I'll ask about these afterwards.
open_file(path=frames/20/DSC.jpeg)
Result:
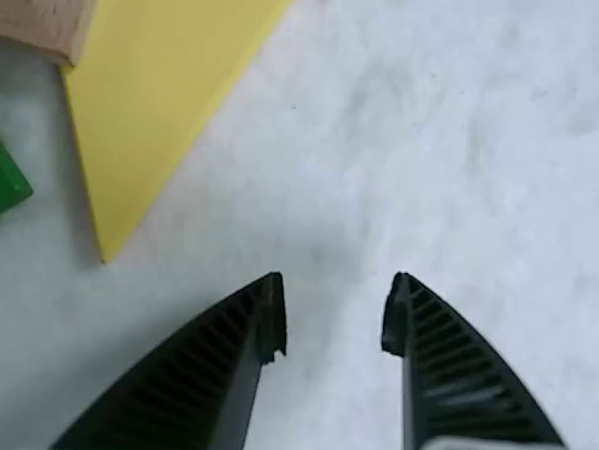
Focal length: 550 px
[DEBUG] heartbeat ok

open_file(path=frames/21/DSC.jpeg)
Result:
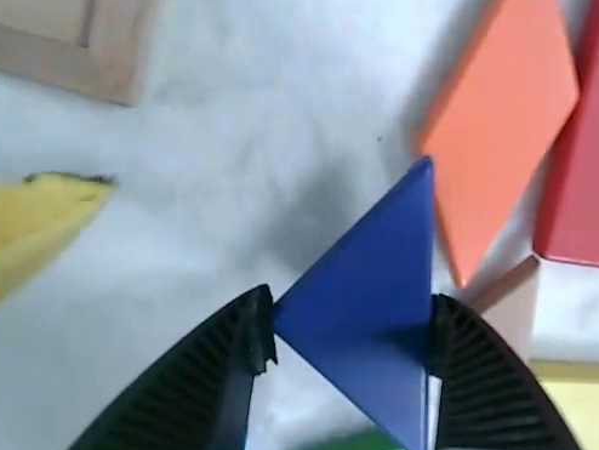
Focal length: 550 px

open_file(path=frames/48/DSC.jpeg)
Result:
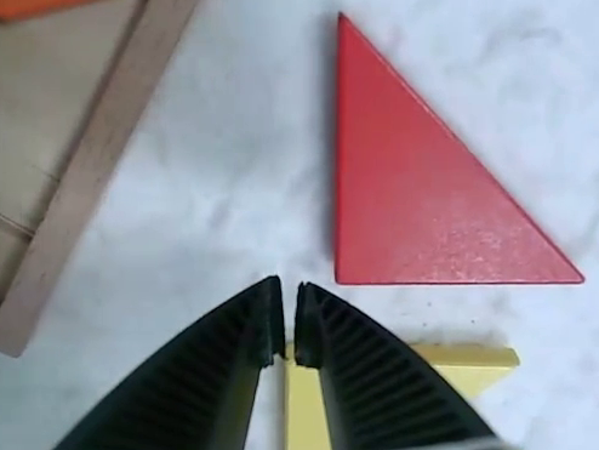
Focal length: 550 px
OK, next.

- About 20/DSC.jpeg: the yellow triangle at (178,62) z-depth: 12.2 centimeters
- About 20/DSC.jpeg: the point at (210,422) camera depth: 8.9 centimeters
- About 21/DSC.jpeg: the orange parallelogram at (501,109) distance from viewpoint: 11.1 centimeters
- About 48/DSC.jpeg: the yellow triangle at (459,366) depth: 15.5 centimeters
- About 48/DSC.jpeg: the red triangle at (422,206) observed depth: 13.6 centimeters
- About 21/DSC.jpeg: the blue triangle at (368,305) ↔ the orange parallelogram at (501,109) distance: 4.9 centimeters
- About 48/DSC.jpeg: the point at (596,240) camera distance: 14.6 centimeters
